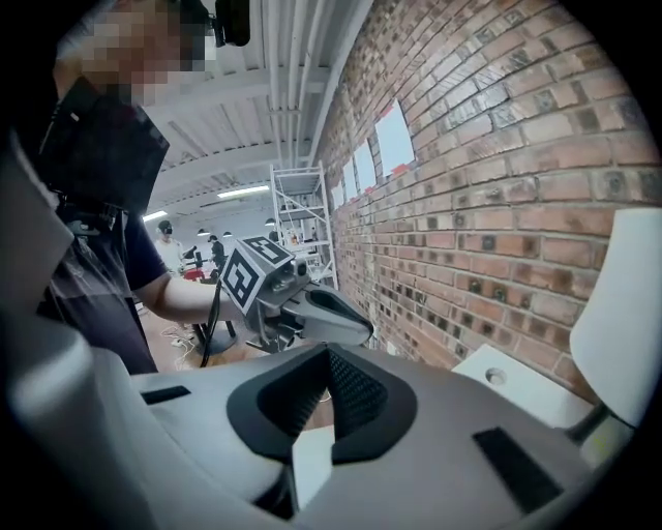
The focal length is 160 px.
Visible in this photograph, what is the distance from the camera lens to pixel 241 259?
0.513 ft

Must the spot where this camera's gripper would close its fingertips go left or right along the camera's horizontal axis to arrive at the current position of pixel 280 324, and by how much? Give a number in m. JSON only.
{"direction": "left", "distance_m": 0.051}

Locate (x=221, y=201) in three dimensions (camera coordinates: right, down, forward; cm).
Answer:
(-299.7, -168.6, 367.9)

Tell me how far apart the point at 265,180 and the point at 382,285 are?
164.92 inches

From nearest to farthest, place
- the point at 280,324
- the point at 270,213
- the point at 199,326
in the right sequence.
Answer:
the point at 280,324, the point at 199,326, the point at 270,213

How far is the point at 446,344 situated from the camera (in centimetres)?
45.8

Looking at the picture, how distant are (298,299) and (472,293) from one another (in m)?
0.495

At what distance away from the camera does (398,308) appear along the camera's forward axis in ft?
2.467

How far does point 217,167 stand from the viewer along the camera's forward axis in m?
2.307

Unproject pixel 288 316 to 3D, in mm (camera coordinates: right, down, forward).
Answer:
(-46, 61, 166)

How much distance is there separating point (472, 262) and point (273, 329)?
0.516 metres

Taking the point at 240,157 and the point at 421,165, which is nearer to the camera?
the point at 421,165

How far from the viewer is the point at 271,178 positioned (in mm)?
1584

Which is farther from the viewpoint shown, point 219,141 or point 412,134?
point 219,141

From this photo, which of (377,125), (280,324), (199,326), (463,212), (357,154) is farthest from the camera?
(199,326)

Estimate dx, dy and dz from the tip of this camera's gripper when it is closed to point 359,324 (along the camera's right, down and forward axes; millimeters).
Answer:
(40, 16, 57)

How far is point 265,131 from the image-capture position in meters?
2.063

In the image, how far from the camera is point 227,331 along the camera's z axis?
69.84 inches

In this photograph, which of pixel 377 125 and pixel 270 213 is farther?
pixel 270 213

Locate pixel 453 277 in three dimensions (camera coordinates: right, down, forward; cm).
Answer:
(40.2, 5.2, 42.6)

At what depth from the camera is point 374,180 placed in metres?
0.780

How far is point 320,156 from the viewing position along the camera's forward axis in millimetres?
1837

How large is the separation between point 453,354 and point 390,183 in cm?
75.6

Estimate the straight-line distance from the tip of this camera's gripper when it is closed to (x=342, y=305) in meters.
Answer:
0.099

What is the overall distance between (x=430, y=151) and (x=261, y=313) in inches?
25.28

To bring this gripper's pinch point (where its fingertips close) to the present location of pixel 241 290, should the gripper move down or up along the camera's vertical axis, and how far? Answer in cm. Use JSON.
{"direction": "up", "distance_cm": 2.1}

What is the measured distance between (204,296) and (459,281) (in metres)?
0.653
